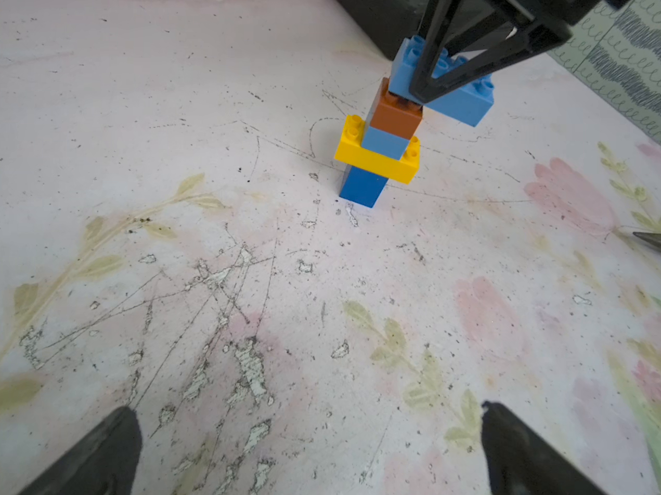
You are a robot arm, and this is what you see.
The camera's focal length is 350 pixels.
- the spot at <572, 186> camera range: 41.4 cm
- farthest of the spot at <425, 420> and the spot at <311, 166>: the spot at <311, 166>
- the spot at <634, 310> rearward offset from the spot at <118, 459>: 25.3 cm
